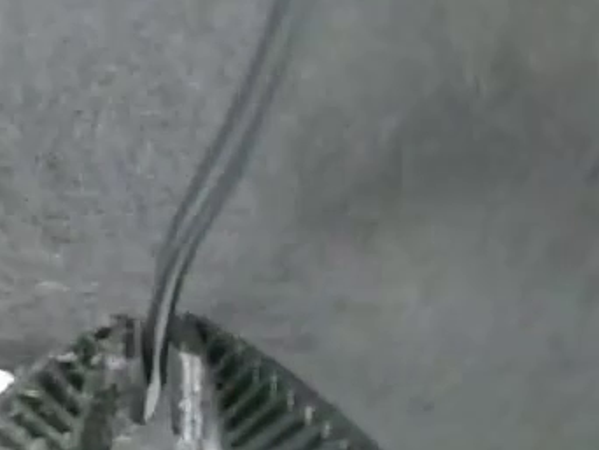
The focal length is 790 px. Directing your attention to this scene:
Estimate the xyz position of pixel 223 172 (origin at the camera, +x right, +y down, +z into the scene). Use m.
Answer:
(-0.014, -0.010, 0.149)

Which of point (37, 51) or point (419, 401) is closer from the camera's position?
point (37, 51)

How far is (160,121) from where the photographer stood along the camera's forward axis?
0.469ft

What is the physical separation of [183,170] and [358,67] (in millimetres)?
37

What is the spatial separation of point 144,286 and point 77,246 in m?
0.016

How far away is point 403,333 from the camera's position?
169mm

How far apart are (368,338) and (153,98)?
68mm

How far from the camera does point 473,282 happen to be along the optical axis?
16.4 centimetres

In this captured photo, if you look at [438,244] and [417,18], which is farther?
[438,244]

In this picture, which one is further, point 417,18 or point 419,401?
point 419,401

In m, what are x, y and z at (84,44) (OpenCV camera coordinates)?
(-0.037, -0.031, 0.135)

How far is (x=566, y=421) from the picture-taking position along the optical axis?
18.3 cm

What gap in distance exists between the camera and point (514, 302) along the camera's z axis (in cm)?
16.7

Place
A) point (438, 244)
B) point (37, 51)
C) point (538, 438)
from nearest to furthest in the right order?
point (37, 51), point (438, 244), point (538, 438)

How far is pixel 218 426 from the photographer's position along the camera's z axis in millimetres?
107

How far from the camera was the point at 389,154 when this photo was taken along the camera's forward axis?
0.150 metres

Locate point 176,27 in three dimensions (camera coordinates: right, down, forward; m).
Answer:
(-0.021, -0.034, 0.135)

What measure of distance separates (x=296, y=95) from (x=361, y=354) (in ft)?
0.196

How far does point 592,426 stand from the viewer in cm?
18.4

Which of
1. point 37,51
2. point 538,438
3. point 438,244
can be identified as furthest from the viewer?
point 538,438

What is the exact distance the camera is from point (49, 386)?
0.107 meters

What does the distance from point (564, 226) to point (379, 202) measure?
0.117 feet
